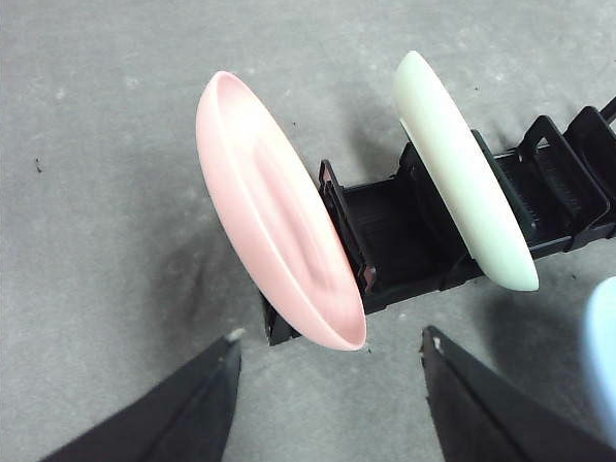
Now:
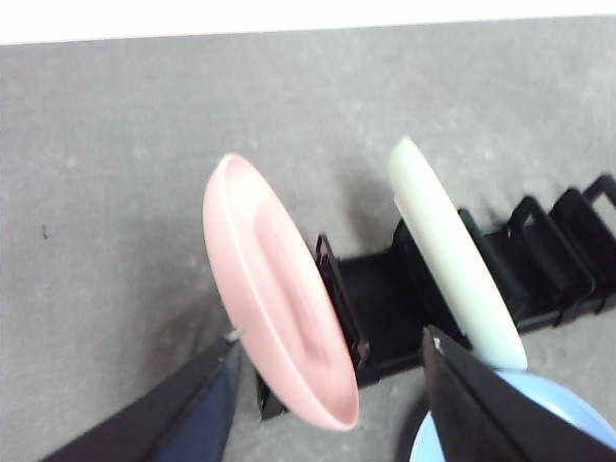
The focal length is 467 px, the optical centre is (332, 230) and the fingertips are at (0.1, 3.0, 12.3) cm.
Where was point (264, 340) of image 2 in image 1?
[270, 267]
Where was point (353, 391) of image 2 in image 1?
[360, 315]
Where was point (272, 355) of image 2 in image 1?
[279, 281]
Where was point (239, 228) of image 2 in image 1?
[236, 153]
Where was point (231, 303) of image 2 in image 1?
[234, 232]
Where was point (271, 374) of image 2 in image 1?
[279, 300]
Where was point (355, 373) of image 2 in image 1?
[361, 298]
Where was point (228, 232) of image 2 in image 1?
[225, 157]
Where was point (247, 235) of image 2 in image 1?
[245, 161]
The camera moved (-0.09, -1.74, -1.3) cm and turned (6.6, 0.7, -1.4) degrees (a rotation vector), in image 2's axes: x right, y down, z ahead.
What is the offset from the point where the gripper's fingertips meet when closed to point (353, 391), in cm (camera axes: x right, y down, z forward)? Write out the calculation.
In image 1: (360, 315)
Lens distortion: small
Without the rotation = (360, 315) rotated by (-6.6, -0.7, 1.4) degrees = (352, 373)
Parallax in y = 373 - 391 = -18 px
Pixels from centre = 373 - 230 = 143 px
Depth = (focal length · move down - pixels from centre · move ahead) / parallax = (467 · (-1.74) - 143 · (-1.3)) / (-18) = (-812.58 - (-185.9)) / (-18) = -626.68 / (-18) = 34.8 cm
Right of the camera = (x - centre x) · depth / focal length = (353 - 332) · 34.8 / 467 = 1.6 cm
Down from the camera = (y - centre y) · depth / focal length = (391 - 230) · 34.8 / 467 = 12.0 cm
From the fingertips = (right, down, depth) - fingertips = (1.6, 12.0, 34.8) - (0.1, 3.0, 12.3) = (1.5, 9.0, 22.5) cm
Between the fingers? no
